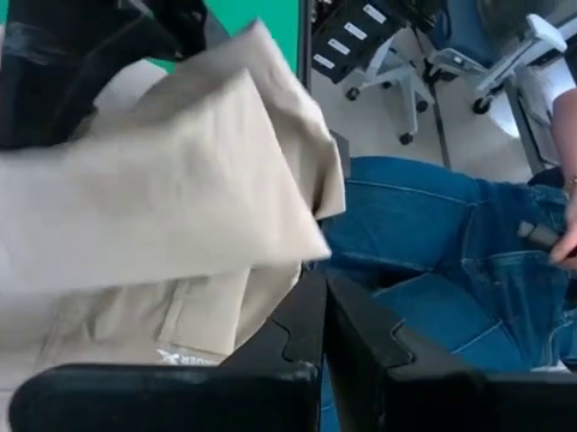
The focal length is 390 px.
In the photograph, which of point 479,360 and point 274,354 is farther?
point 479,360

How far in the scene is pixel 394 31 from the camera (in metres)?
0.70

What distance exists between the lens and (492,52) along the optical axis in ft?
6.35

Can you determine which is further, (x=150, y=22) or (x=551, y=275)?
(x=551, y=275)

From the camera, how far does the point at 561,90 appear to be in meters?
2.51

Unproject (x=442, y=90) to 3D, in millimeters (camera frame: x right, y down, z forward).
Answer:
(1071, -873, 2743)

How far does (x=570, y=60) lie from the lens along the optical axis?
7.916ft

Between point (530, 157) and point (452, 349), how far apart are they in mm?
2074

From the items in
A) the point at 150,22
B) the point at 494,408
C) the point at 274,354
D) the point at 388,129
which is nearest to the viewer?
the point at 494,408

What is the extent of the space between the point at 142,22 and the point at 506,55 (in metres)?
2.21

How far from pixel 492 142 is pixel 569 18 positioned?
1.16 metres

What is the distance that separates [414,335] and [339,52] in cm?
76.0

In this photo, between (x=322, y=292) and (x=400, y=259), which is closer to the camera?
(x=322, y=292)

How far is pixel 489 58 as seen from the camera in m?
1.89

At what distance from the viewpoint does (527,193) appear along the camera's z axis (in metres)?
0.66

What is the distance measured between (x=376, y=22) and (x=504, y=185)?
36.3 centimetres

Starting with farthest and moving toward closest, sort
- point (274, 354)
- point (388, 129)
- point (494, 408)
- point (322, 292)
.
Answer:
point (388, 129)
point (322, 292)
point (274, 354)
point (494, 408)

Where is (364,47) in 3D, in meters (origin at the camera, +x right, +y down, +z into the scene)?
(0.142, -0.316, 0.736)

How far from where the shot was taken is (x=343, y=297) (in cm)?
8.6

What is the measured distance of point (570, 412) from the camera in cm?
3.6

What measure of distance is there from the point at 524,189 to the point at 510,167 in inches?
96.76

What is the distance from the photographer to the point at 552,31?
5.293 feet

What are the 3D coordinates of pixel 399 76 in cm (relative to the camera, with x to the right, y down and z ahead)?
(59.5, -75.2, 211.4)
